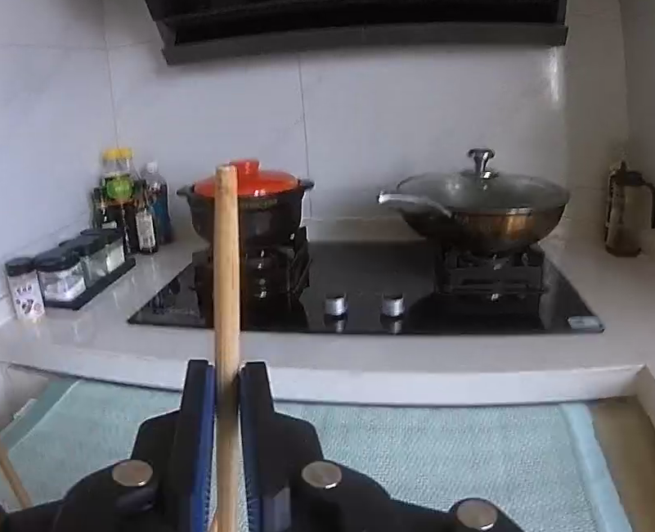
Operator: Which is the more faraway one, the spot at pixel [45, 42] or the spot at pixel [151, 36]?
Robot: It's the spot at pixel [151, 36].
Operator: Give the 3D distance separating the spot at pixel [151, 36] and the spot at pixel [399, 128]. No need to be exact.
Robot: roughly 63 cm
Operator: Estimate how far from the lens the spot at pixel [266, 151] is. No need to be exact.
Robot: Estimated at 114 cm.
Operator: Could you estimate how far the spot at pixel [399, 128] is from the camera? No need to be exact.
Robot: Its depth is about 109 cm.
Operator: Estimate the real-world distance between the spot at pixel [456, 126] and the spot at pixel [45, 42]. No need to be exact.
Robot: It's about 91 cm.
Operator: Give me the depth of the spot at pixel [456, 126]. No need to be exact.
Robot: Estimated at 108 cm.
